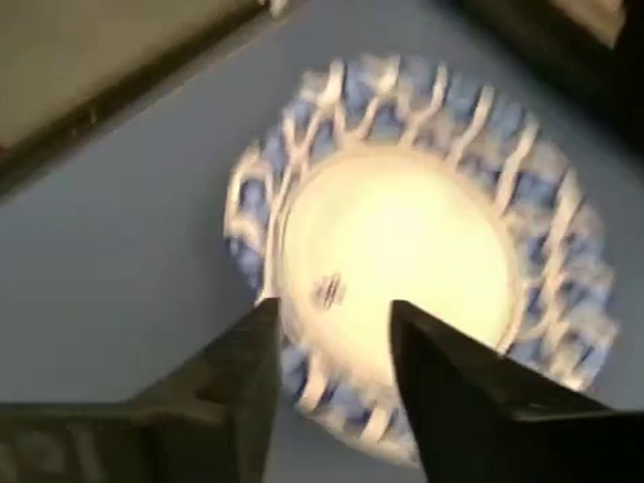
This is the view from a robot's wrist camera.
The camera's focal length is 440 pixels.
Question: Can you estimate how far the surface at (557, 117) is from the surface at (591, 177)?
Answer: ~4.9 cm

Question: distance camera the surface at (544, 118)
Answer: ~31.6 cm

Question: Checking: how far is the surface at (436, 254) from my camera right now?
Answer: ~23.1 cm

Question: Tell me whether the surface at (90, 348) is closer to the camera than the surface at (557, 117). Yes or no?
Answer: yes

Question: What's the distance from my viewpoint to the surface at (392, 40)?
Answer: ~30.2 cm

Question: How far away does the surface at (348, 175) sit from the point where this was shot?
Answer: ~22.8 cm

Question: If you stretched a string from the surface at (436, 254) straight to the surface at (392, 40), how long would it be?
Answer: ~16.1 cm

